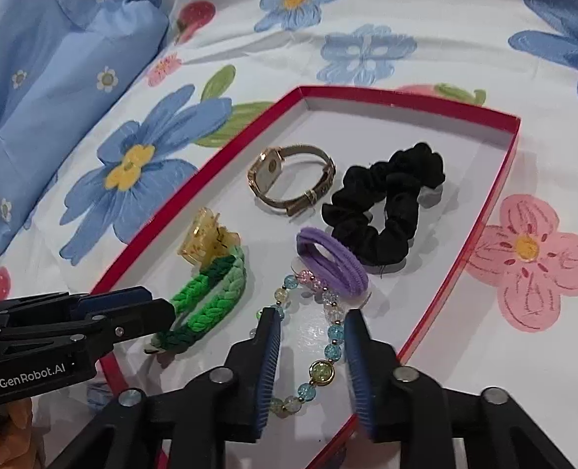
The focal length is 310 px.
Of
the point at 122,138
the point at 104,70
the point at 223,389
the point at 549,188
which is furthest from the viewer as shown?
the point at 104,70

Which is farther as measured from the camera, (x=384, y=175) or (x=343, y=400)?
(x=384, y=175)

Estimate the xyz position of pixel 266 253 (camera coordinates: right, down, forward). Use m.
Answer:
(-0.015, 0.012, 0.199)

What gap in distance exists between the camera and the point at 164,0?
0.468 m

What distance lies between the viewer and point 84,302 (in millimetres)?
160

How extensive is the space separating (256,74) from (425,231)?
0.290 metres

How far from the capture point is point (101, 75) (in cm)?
44.9

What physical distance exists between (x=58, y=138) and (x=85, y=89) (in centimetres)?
10.5

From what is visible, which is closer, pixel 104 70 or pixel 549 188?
pixel 549 188

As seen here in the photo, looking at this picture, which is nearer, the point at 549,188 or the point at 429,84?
the point at 549,188

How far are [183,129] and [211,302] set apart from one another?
23.7cm

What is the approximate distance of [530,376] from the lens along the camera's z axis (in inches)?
3.75

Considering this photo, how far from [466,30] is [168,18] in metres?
0.575

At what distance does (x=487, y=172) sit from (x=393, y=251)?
0.294 feet

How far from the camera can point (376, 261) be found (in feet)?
0.501

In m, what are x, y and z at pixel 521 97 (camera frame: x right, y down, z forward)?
(0.182, -0.110, 0.174)

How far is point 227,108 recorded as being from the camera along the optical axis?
0.321 metres

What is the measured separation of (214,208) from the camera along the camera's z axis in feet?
0.816

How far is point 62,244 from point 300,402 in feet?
1.134

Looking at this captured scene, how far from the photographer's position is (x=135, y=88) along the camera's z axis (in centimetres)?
47.2

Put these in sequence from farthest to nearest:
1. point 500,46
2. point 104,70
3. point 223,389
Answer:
point 104,70
point 500,46
point 223,389

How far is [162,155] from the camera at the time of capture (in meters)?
0.320

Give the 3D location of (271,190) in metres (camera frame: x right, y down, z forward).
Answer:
(-0.014, -0.033, 0.233)
